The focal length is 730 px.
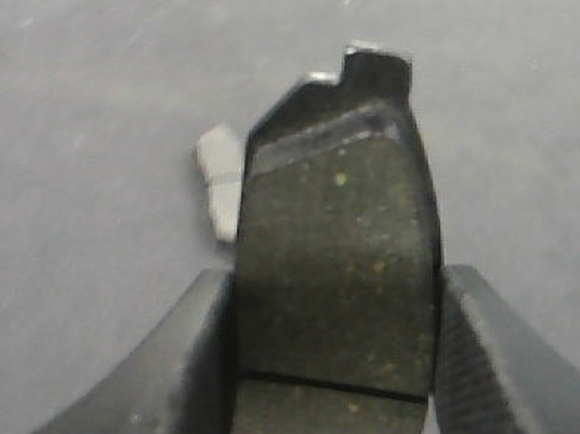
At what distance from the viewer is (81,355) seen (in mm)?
432

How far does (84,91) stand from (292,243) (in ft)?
1.555

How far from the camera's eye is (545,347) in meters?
0.095

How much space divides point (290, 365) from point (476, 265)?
390 millimetres

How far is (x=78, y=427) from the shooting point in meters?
0.081

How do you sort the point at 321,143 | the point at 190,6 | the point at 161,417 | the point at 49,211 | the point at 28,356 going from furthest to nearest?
1. the point at 190,6
2. the point at 49,211
3. the point at 28,356
4. the point at 321,143
5. the point at 161,417

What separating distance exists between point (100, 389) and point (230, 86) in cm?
50.0

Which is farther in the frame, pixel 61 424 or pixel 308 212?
pixel 308 212

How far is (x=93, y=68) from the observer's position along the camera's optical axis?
0.571 m

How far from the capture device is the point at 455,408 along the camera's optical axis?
0.354ft

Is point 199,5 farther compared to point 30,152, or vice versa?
point 199,5

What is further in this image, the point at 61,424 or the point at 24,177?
the point at 24,177

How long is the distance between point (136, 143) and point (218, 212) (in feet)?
0.305

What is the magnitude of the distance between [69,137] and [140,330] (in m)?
0.163

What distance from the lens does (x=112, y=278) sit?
46.2cm

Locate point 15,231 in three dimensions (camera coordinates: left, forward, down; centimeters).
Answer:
(17.2, 47.5, 0.8)

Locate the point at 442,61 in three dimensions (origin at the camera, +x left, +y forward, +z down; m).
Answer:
(-0.133, 0.618, -0.136)

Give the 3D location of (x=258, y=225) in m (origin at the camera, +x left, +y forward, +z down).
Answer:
(0.005, 0.117, 0.001)

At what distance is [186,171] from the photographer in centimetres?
51.6

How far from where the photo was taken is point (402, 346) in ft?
0.389

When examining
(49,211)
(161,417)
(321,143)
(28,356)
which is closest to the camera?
(161,417)

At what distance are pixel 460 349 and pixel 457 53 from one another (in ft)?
1.830

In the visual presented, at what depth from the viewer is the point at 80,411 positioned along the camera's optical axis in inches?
3.33
